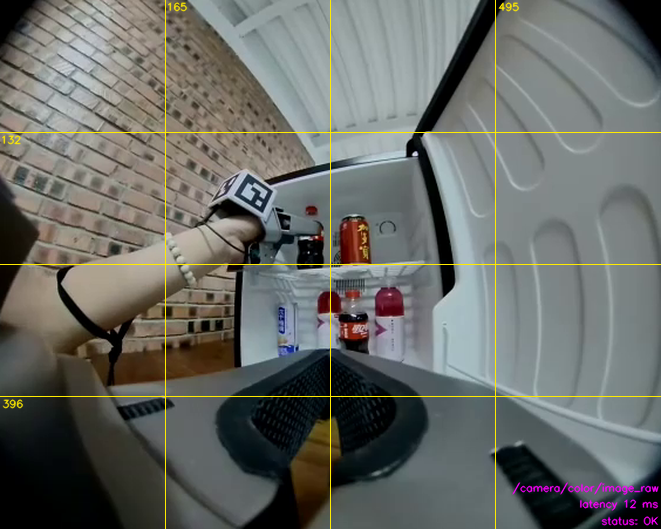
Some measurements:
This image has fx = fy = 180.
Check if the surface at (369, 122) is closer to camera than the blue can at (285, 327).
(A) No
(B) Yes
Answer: (A) No
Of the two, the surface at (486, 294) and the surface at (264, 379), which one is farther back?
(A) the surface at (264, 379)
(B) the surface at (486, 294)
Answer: (B) the surface at (486, 294)
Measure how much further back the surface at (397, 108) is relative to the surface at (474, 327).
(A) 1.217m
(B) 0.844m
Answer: (A) 1.217m
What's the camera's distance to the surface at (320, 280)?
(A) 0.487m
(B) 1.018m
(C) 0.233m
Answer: (A) 0.487m
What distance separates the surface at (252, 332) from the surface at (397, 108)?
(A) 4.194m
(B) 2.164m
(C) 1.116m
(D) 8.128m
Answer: (B) 2.164m
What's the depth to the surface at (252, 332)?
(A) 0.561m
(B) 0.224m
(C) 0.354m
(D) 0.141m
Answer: (C) 0.354m
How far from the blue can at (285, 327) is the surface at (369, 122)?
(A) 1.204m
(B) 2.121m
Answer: (B) 2.121m
